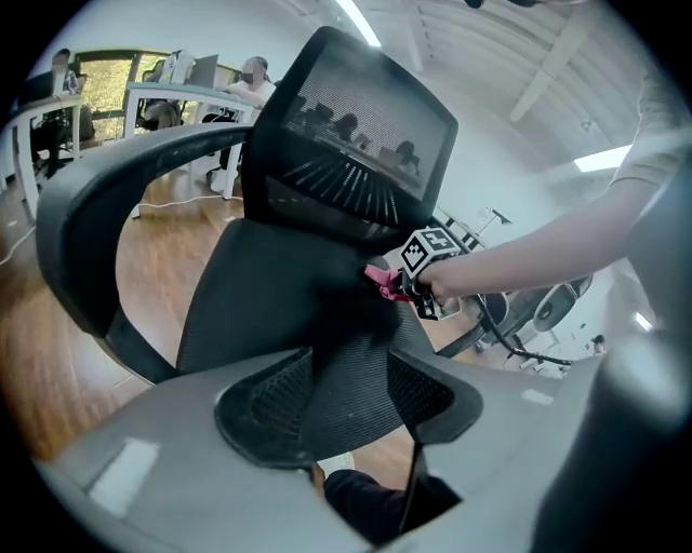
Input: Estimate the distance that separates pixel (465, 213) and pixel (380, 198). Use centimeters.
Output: I'd say 262.1 cm.
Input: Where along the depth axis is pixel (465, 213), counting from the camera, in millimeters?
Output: It's roughly 2153 mm from the lens.
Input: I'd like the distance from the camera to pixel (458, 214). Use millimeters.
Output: 2214 mm from the camera.
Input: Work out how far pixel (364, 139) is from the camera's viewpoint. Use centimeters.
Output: It's 30.2 cm away.
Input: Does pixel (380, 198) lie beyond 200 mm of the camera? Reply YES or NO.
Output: YES.
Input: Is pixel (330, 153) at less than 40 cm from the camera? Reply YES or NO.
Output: YES.
